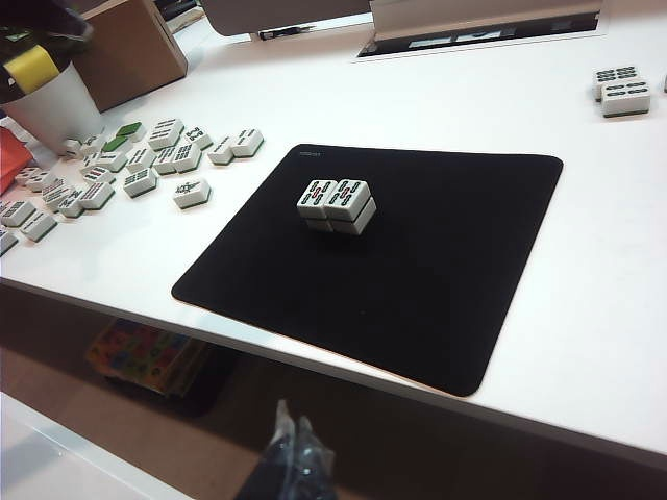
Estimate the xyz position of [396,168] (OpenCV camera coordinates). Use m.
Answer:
(0.069, -0.097, 0.574)

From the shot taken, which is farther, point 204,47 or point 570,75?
point 204,47

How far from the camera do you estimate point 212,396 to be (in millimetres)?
1406

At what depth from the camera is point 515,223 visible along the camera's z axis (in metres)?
0.452

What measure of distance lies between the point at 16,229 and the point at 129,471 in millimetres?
564

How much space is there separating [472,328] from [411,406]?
89.7 cm

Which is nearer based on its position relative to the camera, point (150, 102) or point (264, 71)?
point (264, 71)

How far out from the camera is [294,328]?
454 mm

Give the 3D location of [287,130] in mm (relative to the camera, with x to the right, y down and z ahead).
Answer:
(-82, -184, 738)

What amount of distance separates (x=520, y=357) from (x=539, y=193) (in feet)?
0.607

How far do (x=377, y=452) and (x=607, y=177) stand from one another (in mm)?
918

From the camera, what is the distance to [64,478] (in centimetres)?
44.0

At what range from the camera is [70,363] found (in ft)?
5.680

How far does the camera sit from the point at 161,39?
1.000m

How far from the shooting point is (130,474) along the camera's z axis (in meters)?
0.430

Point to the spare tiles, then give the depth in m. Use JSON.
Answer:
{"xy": [157, 157], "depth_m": 0.763}

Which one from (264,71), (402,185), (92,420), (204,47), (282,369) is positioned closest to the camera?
(402,185)

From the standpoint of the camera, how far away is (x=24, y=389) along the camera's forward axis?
1.715 m
